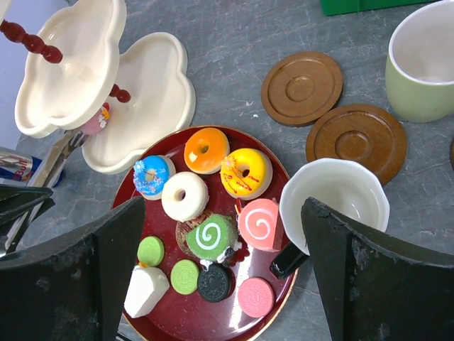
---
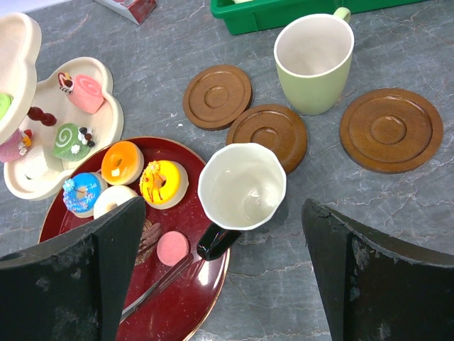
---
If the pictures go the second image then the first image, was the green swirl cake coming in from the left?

yes

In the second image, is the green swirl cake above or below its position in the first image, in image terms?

above

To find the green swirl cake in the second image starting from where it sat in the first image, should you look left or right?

left

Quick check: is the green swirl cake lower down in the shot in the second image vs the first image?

no

